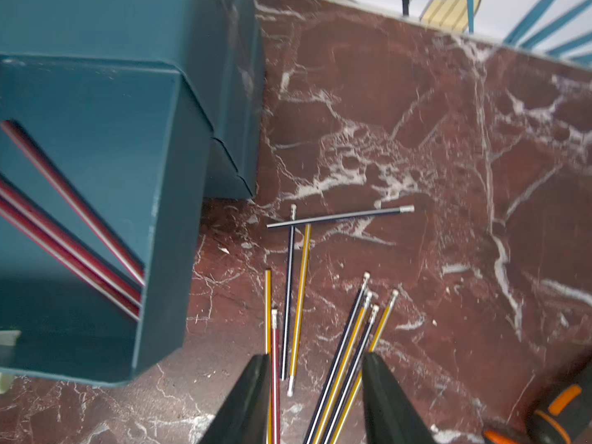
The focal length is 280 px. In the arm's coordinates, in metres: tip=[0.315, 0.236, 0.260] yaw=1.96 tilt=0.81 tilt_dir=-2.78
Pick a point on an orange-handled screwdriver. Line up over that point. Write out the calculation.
Orange-handled screwdriver: pixel (569, 399)
Spot straight below the gripper: (309, 333)
Gap right in the picture ≈ 0.266 m
Gap up in the picture ≈ -0.055 m
Picture right, in the arm's axes = (cos(yaw), sin(yaw)) = (cos(1.96), sin(1.96)) = (-0.379, 0.925)
Picture up, in the arm's axes = (-sin(yaw), cos(yaw)) = (-0.925, -0.379)
Move = gap right · picture right + gap up · picture up = 0.266 · (-0.379, 0.925) + (-0.055) · (-0.925, -0.379) = (-0.050, 0.267) m
Target = tip + move = (0.315, 0.236) + (-0.050, 0.267) = (0.265, 0.503) m
Distance to move = √((-0.050)² + 0.267²) = 0.272 m
Lined up before moving (within 0.02 m)? 0.272 ≥ 0.02, so no
